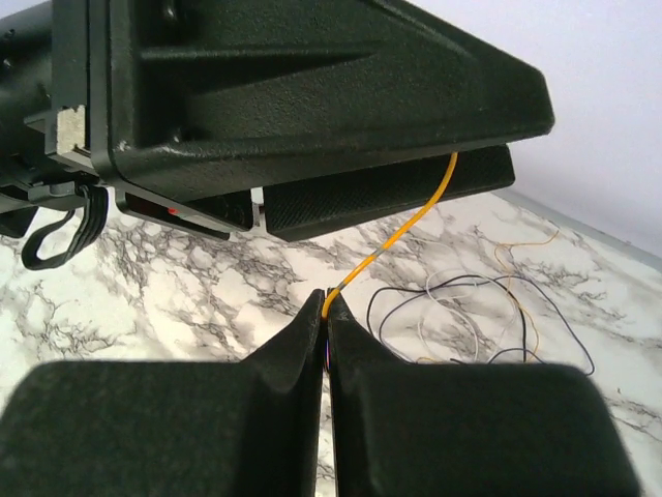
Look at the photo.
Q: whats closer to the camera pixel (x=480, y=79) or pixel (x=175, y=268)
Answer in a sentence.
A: I'd say pixel (x=480, y=79).
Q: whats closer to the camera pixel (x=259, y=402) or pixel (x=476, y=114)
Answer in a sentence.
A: I'd say pixel (x=259, y=402).
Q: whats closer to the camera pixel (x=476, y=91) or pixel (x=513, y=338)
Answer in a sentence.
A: I'd say pixel (x=476, y=91).
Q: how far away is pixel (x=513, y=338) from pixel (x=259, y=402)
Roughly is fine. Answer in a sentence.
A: They're about 47 cm apart.
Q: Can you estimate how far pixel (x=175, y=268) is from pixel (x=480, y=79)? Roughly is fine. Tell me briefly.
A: About 49 cm, straight-line.
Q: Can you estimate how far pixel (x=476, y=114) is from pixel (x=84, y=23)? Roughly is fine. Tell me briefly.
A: Estimated: 8 cm.
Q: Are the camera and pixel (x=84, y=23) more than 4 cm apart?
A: Yes
